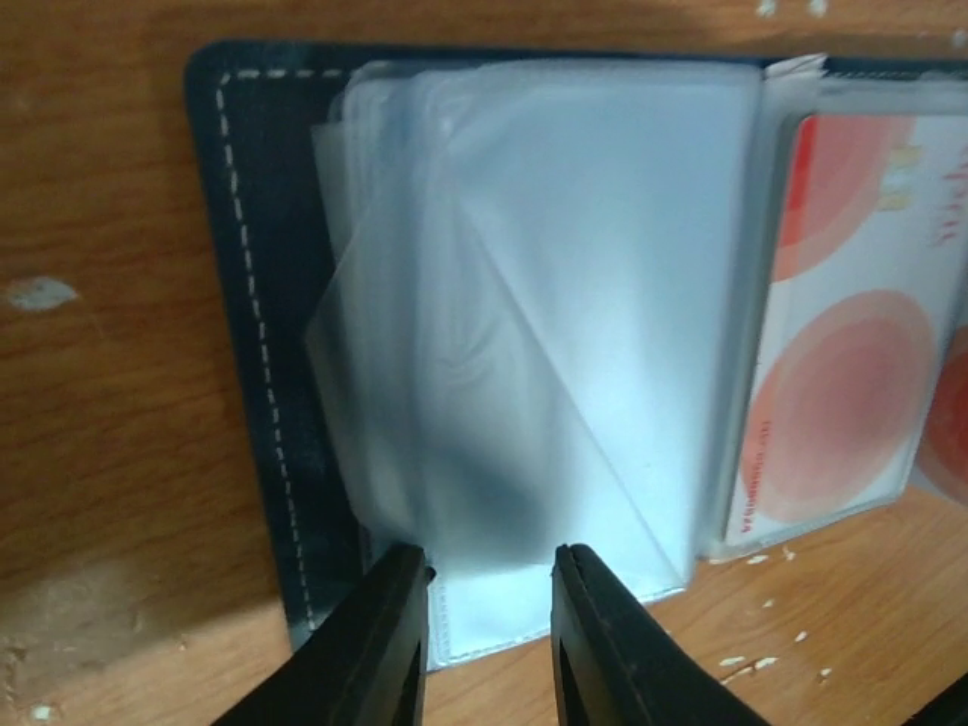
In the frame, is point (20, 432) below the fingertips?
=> no
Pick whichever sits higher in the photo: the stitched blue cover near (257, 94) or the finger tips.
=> the stitched blue cover near (257, 94)
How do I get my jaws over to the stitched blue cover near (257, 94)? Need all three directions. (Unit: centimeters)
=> left by 2.7, up by 7.1, forward by 0.3
